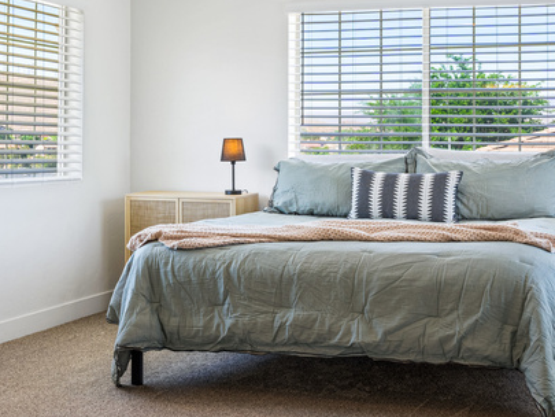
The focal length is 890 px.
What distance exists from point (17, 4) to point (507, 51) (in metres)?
2.99

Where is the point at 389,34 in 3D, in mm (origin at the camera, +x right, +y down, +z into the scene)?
(733, -1132, 5765)

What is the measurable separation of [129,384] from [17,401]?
514 mm

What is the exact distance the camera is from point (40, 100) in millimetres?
5452

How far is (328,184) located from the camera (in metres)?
5.29

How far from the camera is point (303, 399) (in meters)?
3.94

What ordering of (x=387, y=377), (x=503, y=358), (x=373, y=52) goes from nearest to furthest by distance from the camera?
1. (x=503, y=358)
2. (x=387, y=377)
3. (x=373, y=52)

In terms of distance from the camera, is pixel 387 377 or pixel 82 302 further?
pixel 82 302

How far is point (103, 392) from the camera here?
13.3ft

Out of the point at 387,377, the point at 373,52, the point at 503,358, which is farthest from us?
the point at 373,52

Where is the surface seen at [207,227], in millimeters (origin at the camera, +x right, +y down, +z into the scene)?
(-345, 89, 4421)

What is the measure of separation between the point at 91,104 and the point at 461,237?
2953mm

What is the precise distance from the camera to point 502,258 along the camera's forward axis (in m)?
3.59

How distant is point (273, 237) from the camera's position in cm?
408

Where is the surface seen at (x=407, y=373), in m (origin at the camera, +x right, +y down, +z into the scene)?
(0.63, 0.80, 4.37)

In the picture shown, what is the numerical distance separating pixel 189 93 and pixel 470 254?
10.0 ft

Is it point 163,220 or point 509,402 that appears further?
point 163,220

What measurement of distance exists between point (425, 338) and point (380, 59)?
8.75 ft

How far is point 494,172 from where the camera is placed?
5.03 m

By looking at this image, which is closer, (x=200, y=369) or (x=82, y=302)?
(x=200, y=369)

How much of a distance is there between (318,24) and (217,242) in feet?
8.08

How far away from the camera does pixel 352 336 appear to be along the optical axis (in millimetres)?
3674

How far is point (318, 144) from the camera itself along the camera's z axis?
235 inches
